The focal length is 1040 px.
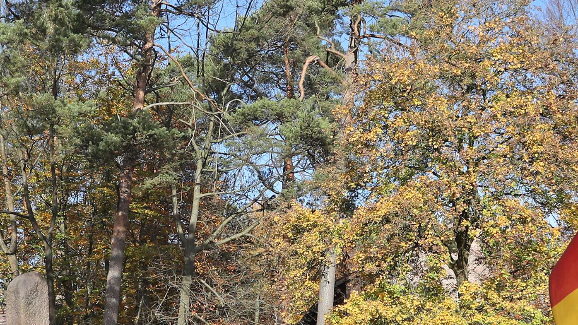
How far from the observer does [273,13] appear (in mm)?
31812

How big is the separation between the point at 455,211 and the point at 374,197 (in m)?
1.79

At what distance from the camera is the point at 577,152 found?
20757 millimetres

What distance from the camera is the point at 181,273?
35.6m

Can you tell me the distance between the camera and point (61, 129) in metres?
30.0

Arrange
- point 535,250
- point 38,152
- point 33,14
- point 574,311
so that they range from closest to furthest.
1. point 574,311
2. point 535,250
3. point 33,14
4. point 38,152

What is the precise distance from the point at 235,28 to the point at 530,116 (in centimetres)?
1504

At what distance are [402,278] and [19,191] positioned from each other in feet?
61.6

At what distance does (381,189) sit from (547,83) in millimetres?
4022

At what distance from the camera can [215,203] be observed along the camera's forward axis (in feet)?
119

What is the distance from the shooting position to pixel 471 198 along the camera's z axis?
69.1ft

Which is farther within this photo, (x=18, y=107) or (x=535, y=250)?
(x=18, y=107)

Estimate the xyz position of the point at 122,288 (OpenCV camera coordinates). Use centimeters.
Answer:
(-598, 452, 3677)

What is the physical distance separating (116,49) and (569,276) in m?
30.9

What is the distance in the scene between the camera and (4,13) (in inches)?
1167

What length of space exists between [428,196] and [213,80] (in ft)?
47.1

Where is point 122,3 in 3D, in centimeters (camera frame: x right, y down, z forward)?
(-481, -455, 3009)

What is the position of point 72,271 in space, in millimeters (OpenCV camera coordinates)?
(-7612, 3836, 36022)

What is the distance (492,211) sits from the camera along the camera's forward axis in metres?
20.8

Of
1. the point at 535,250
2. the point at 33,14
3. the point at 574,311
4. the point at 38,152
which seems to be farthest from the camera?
the point at 38,152

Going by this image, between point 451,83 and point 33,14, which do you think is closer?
point 451,83

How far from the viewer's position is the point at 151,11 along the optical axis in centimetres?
3148
